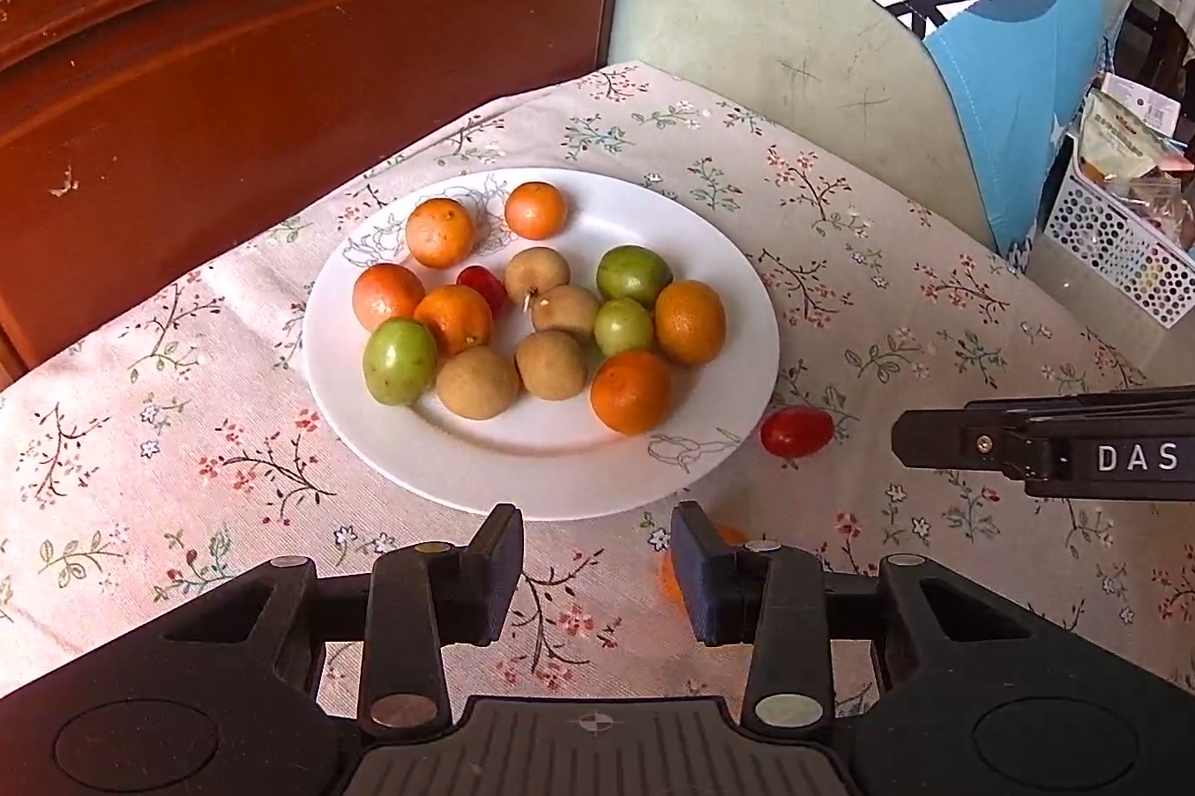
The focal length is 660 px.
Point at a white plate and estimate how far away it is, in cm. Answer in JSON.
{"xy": [545, 457], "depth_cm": 23.6}
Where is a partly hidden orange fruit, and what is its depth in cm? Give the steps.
Position in the image: (457, 314)
Endpoints: (434, 289), (478, 345)
Apparent size = sqrt((478 - 434)^2 + (345 - 289)^2) = 71 px
Actual size ≈ 2.8 cm
Distance from the camera = focal length * actual size / apparent size = 660 * 2.8 / 71 = 26.0 cm
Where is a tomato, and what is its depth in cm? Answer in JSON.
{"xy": [790, 434], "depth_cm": 24.6}
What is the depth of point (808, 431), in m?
0.25
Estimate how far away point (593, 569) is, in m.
0.22
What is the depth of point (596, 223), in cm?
32.9
